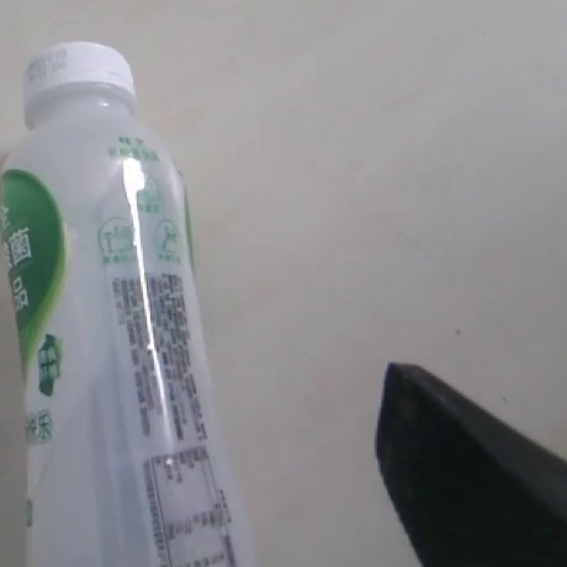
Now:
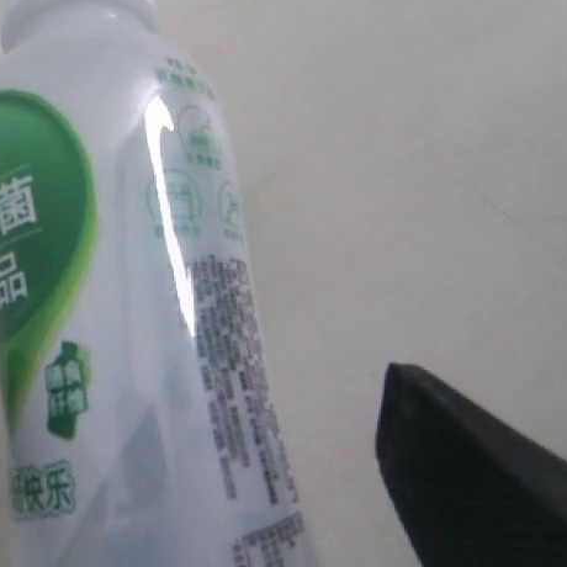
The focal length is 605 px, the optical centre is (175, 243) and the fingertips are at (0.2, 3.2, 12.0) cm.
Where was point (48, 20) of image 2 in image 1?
[60, 107]
